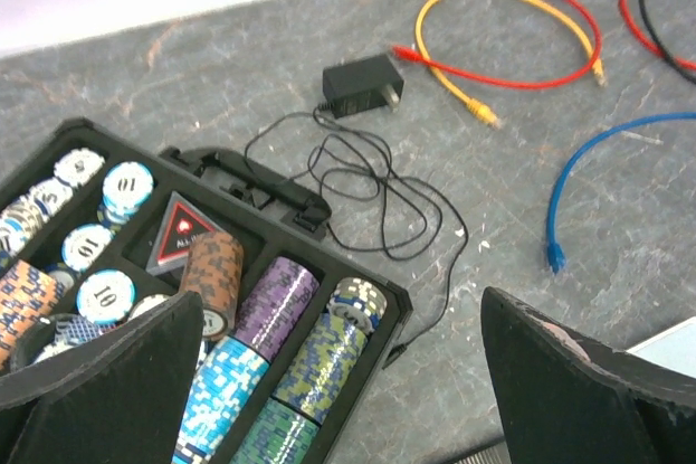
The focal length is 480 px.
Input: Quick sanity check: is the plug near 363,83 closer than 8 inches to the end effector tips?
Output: no
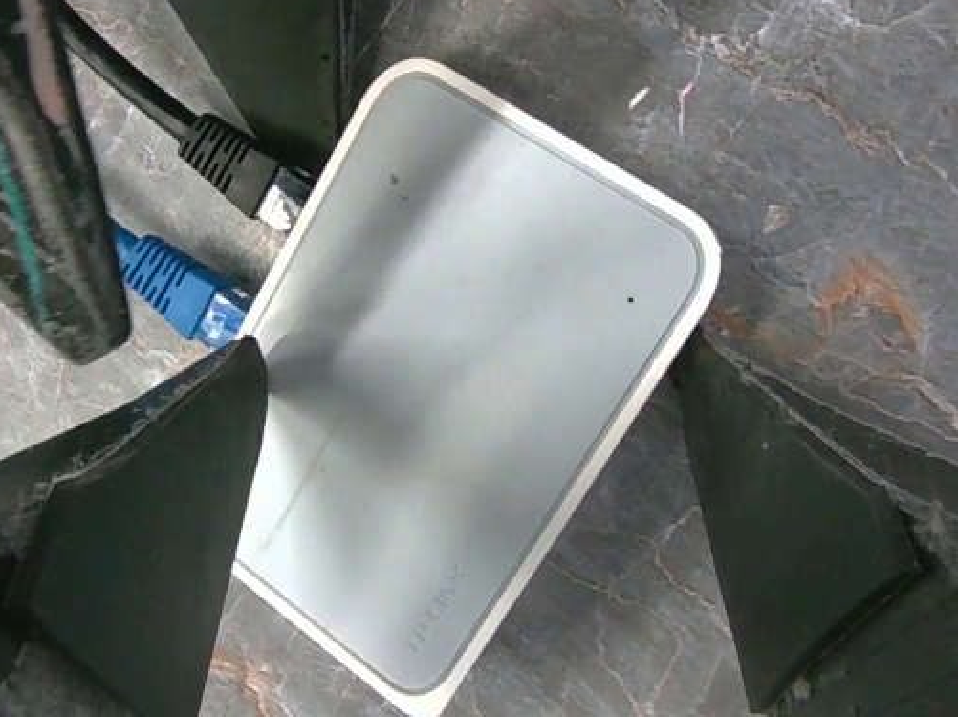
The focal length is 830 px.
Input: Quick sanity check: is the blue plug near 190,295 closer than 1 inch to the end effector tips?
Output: no
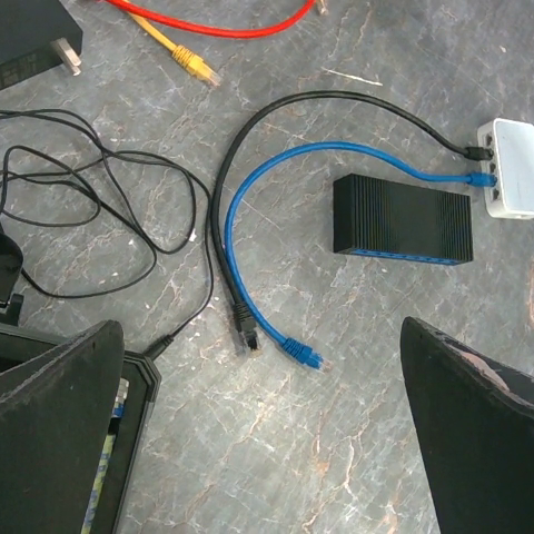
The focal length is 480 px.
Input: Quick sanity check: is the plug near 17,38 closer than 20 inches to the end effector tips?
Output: yes
